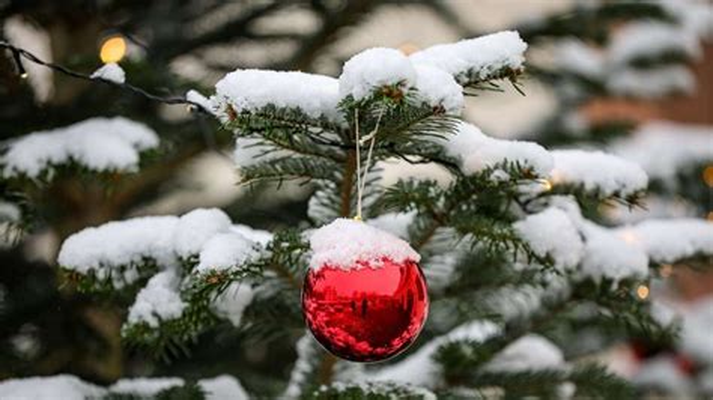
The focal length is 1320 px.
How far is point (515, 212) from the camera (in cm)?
100.5
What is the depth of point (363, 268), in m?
0.842
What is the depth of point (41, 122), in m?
1.161
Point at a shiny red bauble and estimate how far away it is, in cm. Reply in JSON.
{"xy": [366, 309], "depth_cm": 84.2}
